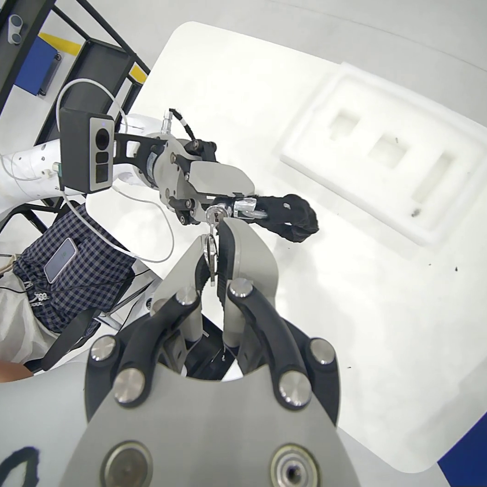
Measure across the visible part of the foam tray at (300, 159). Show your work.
Physical size ≈ 22.7 cm
Edge pixels: (356, 205), (423, 96)
Size in pixels = √((423 − 356)² + (205 − 96)²) = 128 px
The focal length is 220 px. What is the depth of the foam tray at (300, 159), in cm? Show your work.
Depth = focal length × physical size ÷ size in pixels = 220 × 22.7 ÷ 128 = 39.0 cm
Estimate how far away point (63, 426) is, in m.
0.247
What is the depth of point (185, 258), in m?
0.112
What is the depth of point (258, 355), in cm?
7.4
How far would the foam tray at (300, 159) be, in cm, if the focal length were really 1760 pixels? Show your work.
Depth = focal length × physical size ÷ size in pixels = 1760 × 22.7 ÷ 128 = 312.1 cm
